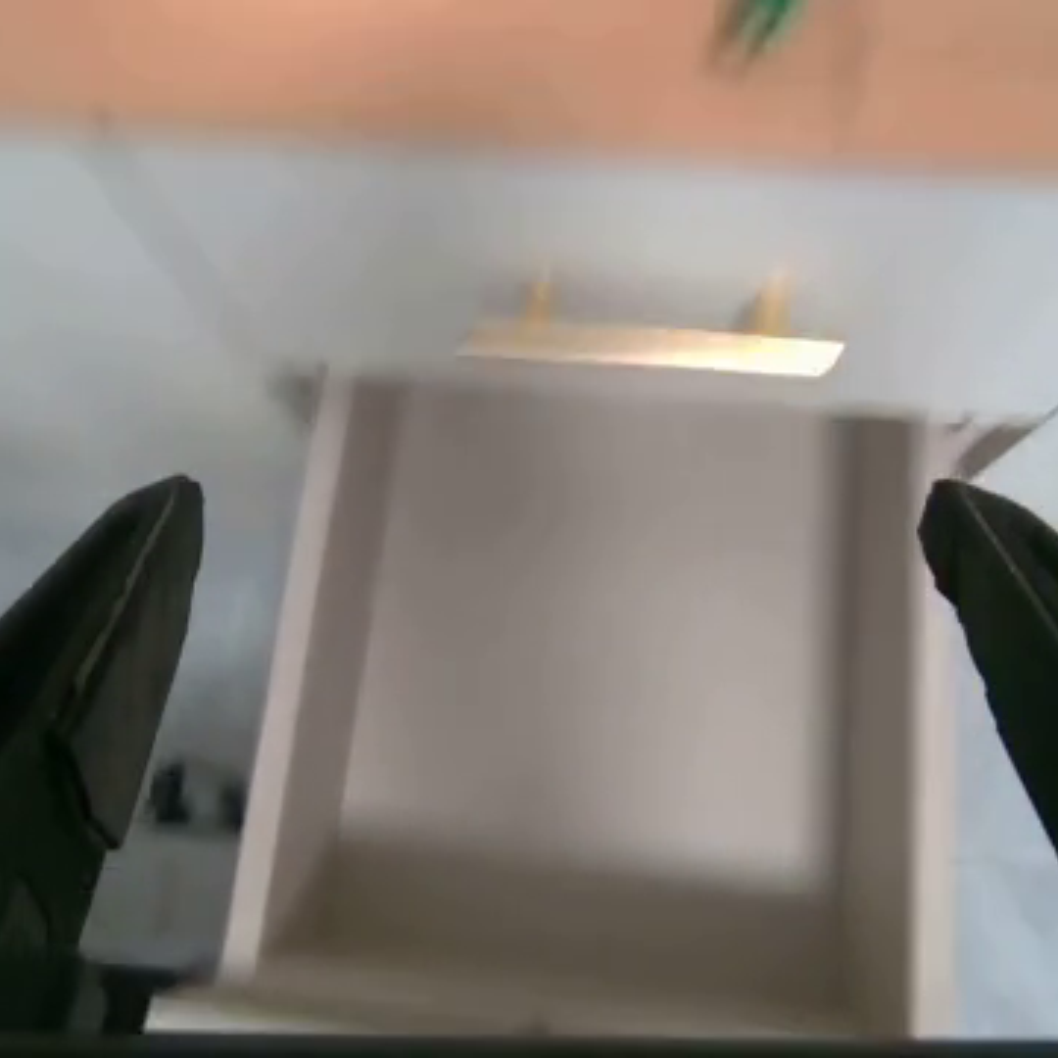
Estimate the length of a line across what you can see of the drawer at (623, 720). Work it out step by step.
Physical size ≈ 36.8 cm
Edge pixels: (268, 698), (951, 741)
Apparent size = sqrt((951 - 268)^2 + (741 - 698)^2) = 684 px
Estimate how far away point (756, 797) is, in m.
0.613
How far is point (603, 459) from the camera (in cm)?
66.6
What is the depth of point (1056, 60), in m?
0.249
